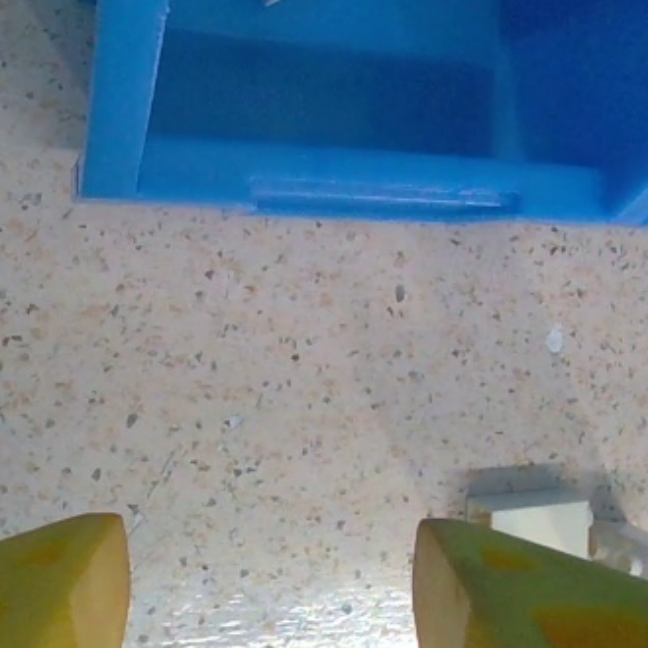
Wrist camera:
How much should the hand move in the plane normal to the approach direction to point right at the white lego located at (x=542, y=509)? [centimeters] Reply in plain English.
The alignment correction needed for the white lego located at (x=542, y=509) in gripper coordinates is 9.1 cm right and 11.1 cm down.
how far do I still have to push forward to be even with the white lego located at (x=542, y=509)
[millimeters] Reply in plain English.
The approach-axis offset between the TCP and the white lego located at (x=542, y=509) is 125 mm.
